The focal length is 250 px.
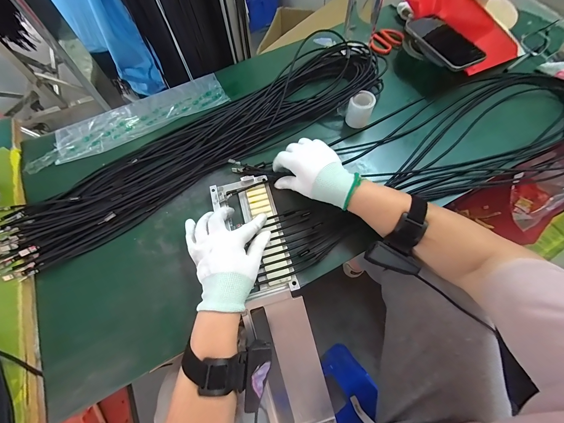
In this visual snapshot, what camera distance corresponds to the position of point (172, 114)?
1.655 ft

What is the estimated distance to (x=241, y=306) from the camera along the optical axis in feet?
1.00

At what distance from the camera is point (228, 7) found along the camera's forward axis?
48.0 cm

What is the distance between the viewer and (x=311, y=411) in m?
0.34

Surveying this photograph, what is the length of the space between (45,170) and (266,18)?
6.101 ft

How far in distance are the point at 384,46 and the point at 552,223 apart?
56.5 centimetres

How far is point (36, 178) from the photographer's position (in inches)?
17.52

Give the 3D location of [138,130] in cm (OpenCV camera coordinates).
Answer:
(-28.6, -16.1, 49.0)

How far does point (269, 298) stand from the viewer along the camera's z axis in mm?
344

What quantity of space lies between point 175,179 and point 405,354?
18.69 inches

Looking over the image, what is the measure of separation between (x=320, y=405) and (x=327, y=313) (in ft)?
2.22

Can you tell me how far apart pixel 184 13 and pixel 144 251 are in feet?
1.62

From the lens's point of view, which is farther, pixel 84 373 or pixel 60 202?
pixel 60 202

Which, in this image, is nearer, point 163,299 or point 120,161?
point 163,299

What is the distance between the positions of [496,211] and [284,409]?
1.966ft

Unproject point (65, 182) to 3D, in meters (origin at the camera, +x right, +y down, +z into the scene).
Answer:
(-0.389, -0.052, 0.443)

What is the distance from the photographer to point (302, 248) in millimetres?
380

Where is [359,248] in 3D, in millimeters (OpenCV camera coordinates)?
(116, 55, 365)

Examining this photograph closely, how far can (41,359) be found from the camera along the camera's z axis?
0.33m

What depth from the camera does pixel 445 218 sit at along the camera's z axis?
323mm

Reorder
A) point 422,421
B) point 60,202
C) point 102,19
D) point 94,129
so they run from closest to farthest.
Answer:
point 422,421
point 60,202
point 94,129
point 102,19

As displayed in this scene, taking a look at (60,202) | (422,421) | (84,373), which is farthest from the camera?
(60,202)

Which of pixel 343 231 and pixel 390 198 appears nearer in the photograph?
pixel 390 198
